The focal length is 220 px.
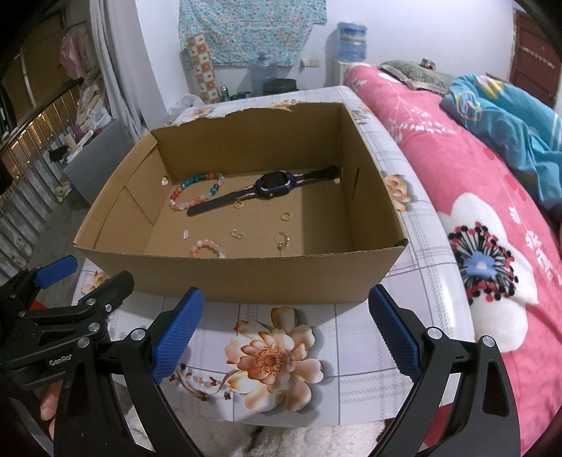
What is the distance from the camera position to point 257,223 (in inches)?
10.71

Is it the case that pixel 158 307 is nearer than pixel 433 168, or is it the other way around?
pixel 158 307

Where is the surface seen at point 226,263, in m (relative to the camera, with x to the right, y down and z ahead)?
(-0.037, 0.019, 0.127)

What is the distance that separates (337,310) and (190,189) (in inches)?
11.25

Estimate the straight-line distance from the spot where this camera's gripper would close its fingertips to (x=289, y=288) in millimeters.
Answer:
37

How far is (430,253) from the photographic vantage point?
204 millimetres

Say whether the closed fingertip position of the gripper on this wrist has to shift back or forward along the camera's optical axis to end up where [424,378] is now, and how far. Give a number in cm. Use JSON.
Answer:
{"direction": "back", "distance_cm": 8.8}

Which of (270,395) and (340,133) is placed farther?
(340,133)

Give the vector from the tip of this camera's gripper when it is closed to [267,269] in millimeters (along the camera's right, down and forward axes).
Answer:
(-13, -13, 3)

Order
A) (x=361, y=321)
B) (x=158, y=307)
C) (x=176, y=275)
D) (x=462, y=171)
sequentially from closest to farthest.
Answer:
(x=176, y=275) → (x=361, y=321) → (x=158, y=307) → (x=462, y=171)

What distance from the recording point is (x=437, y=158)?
28.4 centimetres

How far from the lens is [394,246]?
0.123 metres

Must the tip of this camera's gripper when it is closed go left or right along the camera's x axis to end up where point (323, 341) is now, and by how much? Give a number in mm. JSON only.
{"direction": "right", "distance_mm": 34}

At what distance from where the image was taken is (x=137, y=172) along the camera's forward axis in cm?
24.5

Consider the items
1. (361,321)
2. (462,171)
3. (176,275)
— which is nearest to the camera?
(176,275)

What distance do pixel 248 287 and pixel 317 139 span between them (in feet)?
0.727

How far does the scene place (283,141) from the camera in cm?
28.8

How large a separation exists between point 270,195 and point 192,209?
4.66 inches

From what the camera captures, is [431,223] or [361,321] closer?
[361,321]

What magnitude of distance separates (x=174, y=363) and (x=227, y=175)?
30.9 centimetres

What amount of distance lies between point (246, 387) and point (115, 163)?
1.676 meters

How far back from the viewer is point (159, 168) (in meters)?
0.298

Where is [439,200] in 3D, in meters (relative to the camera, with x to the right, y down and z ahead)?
(0.218, -0.044, 0.253)

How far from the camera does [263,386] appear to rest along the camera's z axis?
164mm

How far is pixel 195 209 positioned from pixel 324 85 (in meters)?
2.021

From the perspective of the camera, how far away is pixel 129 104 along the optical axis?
3.920 ft

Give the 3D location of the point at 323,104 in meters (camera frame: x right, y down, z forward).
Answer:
(0.046, -0.163, 0.240)
